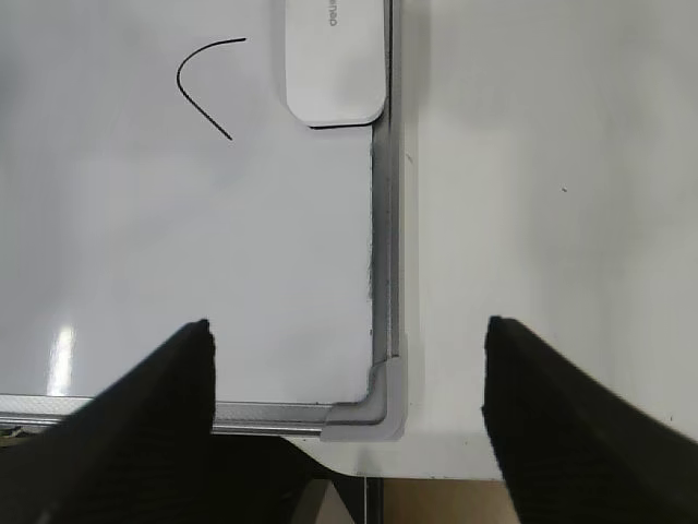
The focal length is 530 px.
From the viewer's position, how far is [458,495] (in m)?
0.33

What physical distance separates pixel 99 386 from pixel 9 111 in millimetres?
197

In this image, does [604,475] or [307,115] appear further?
[307,115]

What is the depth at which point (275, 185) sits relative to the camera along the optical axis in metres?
0.34

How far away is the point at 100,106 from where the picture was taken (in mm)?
361

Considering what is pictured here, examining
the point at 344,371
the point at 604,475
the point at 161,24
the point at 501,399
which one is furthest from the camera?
the point at 161,24

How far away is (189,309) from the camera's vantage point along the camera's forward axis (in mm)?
335

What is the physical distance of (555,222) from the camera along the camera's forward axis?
33.4 centimetres

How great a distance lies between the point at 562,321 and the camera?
0.32m

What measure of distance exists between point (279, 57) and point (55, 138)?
16.0cm

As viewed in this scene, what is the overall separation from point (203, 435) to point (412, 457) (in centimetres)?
23.4

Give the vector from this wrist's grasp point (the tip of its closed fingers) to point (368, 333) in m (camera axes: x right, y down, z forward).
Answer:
(0.011, 0.029, 0.198)

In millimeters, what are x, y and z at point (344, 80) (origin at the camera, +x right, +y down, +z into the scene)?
(-5, -103, 342)

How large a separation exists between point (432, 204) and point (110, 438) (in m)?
0.28

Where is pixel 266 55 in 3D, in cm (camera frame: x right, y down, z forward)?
(-5.6, -12.4, 35.6)

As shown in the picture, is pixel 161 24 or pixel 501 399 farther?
pixel 161 24

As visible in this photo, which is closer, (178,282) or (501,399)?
(501,399)

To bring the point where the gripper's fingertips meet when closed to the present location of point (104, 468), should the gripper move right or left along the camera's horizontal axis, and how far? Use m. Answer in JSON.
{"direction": "left", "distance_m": 0.031}

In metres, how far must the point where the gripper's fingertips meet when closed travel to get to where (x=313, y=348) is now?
0.21

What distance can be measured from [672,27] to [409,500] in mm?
342

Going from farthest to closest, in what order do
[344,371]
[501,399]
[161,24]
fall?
[161,24] → [344,371] → [501,399]

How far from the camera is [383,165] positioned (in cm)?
33.9

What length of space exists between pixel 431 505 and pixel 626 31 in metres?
0.33

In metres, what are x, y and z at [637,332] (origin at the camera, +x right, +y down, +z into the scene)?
(0.169, 0.053, 0.320)

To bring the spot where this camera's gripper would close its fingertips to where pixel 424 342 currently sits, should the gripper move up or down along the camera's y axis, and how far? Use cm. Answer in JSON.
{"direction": "down", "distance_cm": 3.6}

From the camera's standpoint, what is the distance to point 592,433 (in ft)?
0.25

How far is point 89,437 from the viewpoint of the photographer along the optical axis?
0.07 metres
